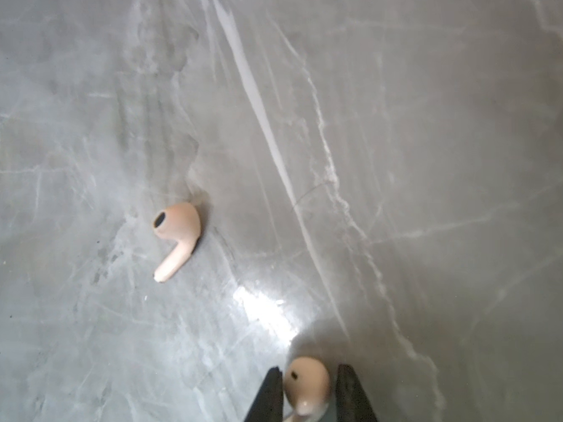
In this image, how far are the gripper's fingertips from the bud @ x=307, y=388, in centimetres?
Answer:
0.3 cm
